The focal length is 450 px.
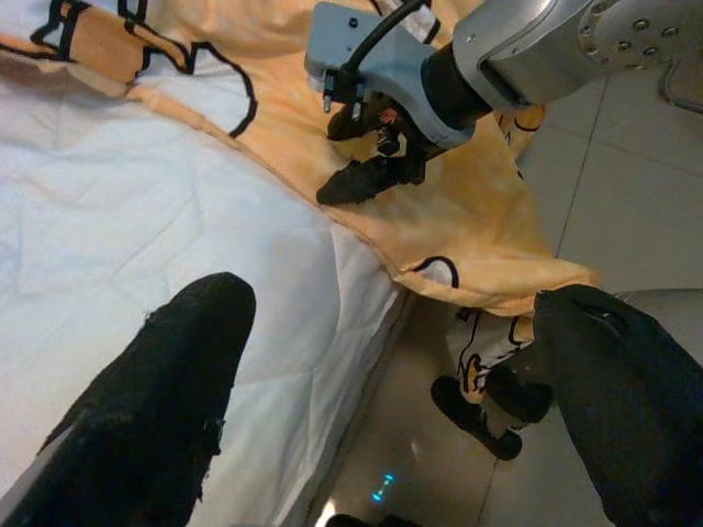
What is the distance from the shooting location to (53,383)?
0.891 feet

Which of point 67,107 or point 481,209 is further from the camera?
point 481,209

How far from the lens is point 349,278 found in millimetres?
355

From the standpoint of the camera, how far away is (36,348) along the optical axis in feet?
0.917

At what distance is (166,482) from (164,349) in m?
0.019

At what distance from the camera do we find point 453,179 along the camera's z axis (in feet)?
1.396

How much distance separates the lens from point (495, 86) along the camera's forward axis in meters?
0.231

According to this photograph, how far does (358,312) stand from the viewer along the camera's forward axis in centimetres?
36.6

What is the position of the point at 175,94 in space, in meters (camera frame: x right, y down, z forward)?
(-0.150, -0.141, 0.365)

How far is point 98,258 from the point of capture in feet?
1.004

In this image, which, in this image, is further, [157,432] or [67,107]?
[67,107]

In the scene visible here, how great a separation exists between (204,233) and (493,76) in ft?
0.700

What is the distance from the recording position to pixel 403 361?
896 millimetres

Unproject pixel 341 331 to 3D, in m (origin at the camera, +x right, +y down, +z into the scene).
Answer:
(-0.014, 0.050, 0.350)

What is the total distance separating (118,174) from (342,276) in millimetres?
185

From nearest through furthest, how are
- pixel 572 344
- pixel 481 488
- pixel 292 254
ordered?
pixel 572 344 → pixel 292 254 → pixel 481 488

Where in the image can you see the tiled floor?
[626, 209]

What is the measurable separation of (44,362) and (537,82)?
1.065 ft
